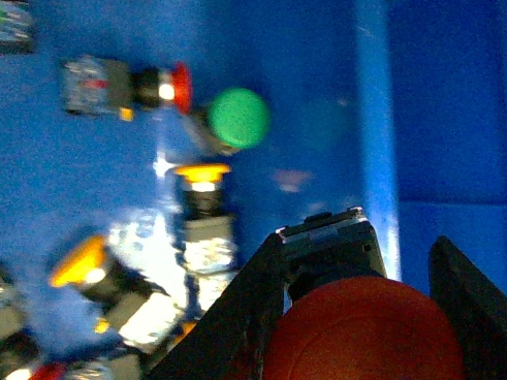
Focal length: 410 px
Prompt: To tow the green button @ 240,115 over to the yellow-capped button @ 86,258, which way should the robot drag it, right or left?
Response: left

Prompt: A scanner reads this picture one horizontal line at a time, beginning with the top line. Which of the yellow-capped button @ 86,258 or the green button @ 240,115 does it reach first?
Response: the green button

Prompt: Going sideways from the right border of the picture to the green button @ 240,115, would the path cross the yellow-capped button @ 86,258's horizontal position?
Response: no

